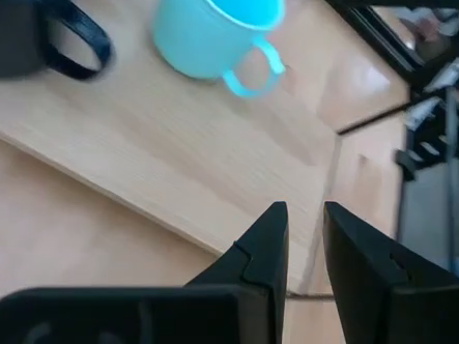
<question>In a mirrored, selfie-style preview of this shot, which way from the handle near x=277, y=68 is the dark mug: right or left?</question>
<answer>Right.</answer>
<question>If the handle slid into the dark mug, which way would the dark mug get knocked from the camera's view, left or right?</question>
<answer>Left.</answer>
